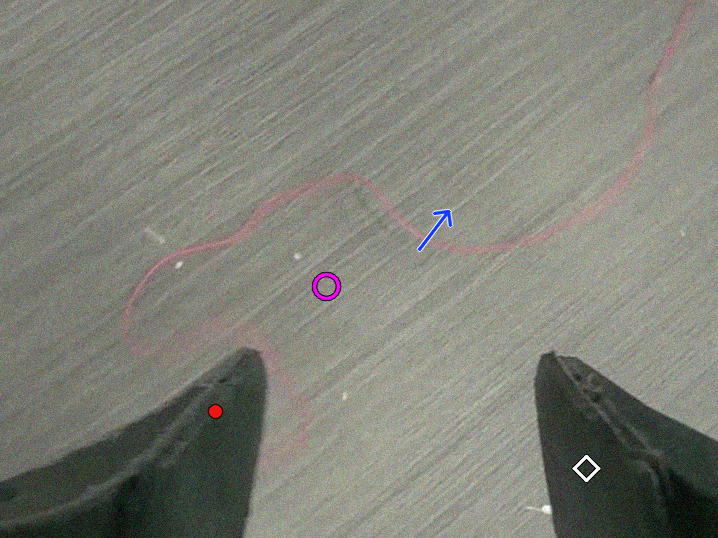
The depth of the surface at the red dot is 0.110 meters.
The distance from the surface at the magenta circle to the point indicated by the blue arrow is 0.073 meters.
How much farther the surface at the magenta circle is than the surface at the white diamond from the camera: 0.240 meters.
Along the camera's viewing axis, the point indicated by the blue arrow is 0.353 meters out.
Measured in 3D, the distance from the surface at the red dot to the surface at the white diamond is 0.059 meters.
